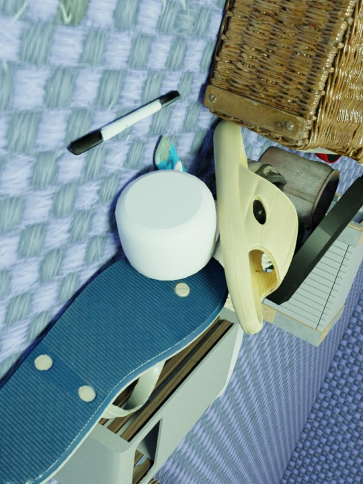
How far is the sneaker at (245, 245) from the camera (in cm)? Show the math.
Opposite edges: (244, 151), (254, 333)
Physical span across the line of sight ≈ 22.6 cm
Apparent span = √((254 − 244)² + (333 − 151)²) = 182 px
Focal length ≈ 620 px
Distance from the camera = focal length × physical span / apparent span = 620 × 22.6 / 182 = 77.0 cm
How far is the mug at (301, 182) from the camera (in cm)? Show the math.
Opposite edges: (259, 160), (334, 197)
Physical span across the line of sight ≈ 12.3 cm
Apparent span = √((334 − 259)² + (197 − 160)²) = 84 px
Distance from the camera = focal length × physical span / apparent span = 620 × 12.3 / 84 = 90.8 cm
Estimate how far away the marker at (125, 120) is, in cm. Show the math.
Opposite edges: (69, 151), (179, 93)
Physical span across the line of sight ≈ 10.8 cm
Apparent span = √((179 − 69)² + (151 − 93)²) = 124 px
Distance from the camera = focal length × physical span / apparent span = 620 × 10.8 / 124 = 54.0 cm
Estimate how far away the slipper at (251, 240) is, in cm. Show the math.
Opposite edges: (233, 123), (251, 335)
Physical span across the line of sight ≈ 22.2 cm
Apparent span = √((251 − 233)² + (335 − 123)²) = 213 px
Distance from the camera = focal length × physical span / apparent span = 620 × 22.2 / 213 = 64.6 cm
